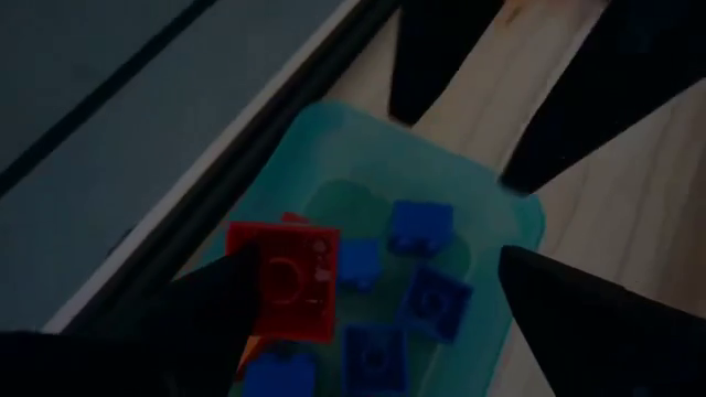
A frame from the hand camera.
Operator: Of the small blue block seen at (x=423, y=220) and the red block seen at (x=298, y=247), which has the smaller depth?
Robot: That's the red block.
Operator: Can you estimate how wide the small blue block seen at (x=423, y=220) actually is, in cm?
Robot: Looks like 3.2 centimeters.
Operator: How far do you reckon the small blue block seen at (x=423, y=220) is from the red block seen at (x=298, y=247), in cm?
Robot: ~10.4 centimeters
